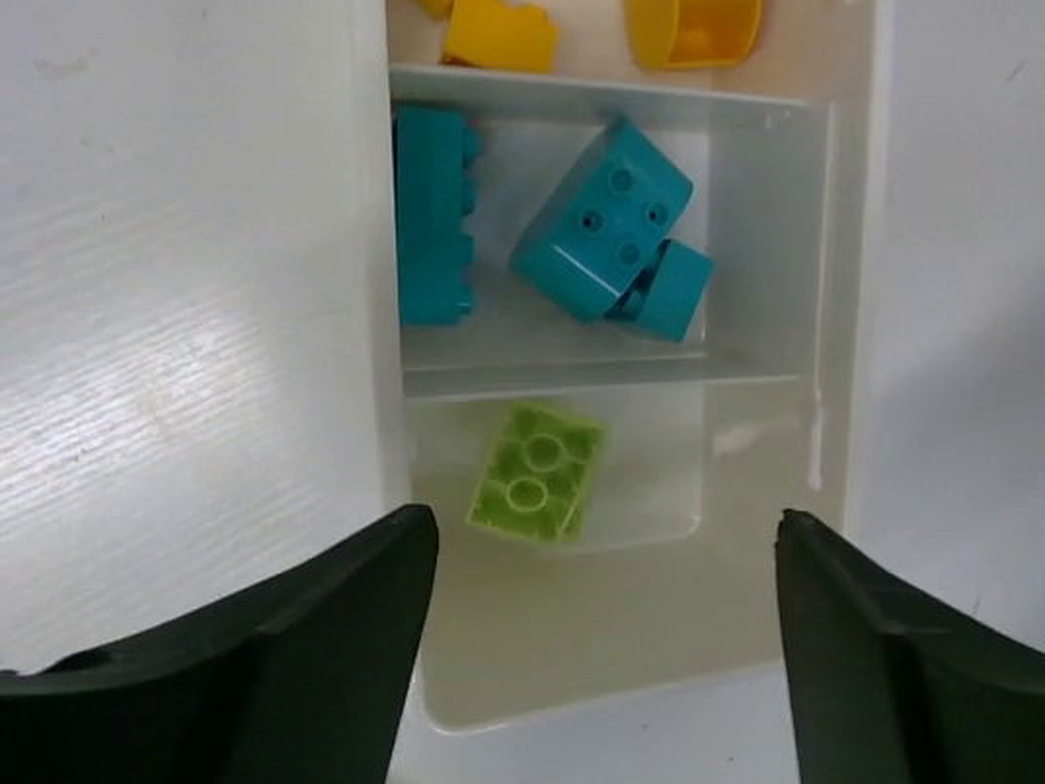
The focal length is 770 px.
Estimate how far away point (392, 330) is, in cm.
18.1
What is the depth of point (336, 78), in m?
0.25
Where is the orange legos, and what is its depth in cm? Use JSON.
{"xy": [500, 34], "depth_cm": 22.6}
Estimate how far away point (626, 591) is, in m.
0.28
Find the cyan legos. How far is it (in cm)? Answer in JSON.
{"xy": [605, 219], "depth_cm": 23.8}
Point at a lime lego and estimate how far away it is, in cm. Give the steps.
Location: (537, 472)
Edges: (518, 537), (560, 411)
Span in pixels = sqrt((560 - 518)^2 + (537 - 411)^2) = 133 px
Actual span: about 4.8 cm
Depth = focal length * actual span / span in pixels = 770 * 4.8 / 133 = 27.8 cm
